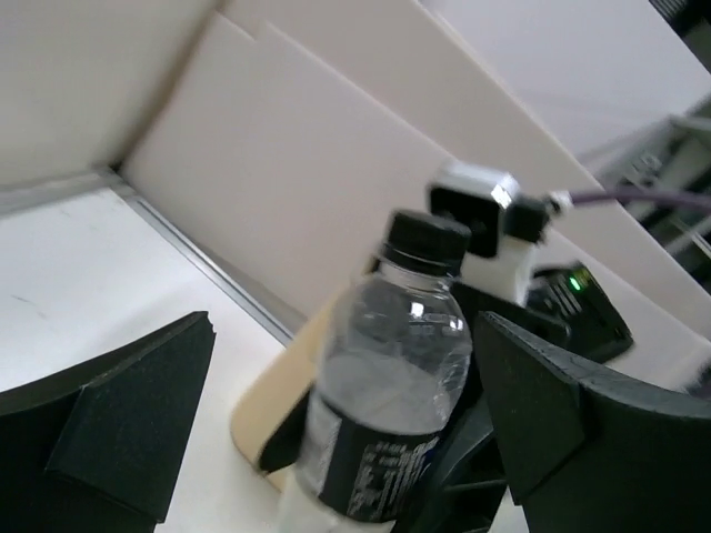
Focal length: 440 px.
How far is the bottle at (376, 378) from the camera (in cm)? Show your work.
True size ≈ 5.4 cm
Edges: (319, 364), (457, 400)
Apparent size = sqrt((457 - 319)^2 + (400 - 364)^2) = 143 px
Depth = focal length * true size / apparent size = 440 * 5.4 / 143 = 16.6 cm
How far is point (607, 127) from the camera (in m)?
1.68
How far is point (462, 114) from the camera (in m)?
0.70
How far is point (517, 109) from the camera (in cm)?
67.9
